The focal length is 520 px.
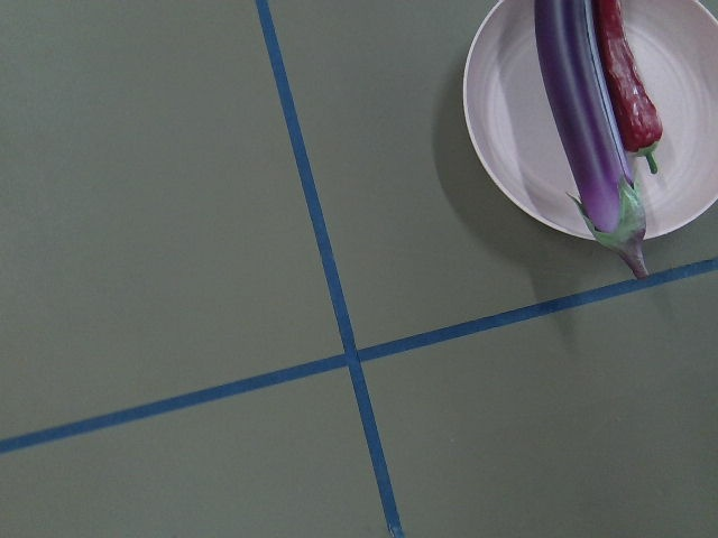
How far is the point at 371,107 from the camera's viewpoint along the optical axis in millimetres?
422

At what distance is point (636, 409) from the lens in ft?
1.334

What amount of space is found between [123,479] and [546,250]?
1.205 feet

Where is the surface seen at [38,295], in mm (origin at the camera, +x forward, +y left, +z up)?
(396, 244, -18)

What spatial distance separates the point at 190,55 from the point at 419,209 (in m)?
0.222

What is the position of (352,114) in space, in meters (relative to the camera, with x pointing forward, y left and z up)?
(0.421, 0.005, 0.127)

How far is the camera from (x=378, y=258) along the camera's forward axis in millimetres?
410

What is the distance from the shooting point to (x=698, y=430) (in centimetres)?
40.7

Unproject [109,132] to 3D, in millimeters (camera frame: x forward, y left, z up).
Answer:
(411, 197, 110)

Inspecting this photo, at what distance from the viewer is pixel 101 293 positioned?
1.308 ft

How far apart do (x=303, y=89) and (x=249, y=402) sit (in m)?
0.251

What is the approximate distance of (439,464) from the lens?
0.397 m

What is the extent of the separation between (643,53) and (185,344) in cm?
43.6

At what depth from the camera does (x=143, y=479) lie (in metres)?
0.387

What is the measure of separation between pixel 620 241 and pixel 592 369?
0.357ft

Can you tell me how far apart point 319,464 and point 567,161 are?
0.999 feet

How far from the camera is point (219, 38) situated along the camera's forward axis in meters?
0.423

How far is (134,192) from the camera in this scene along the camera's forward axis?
16.04 inches
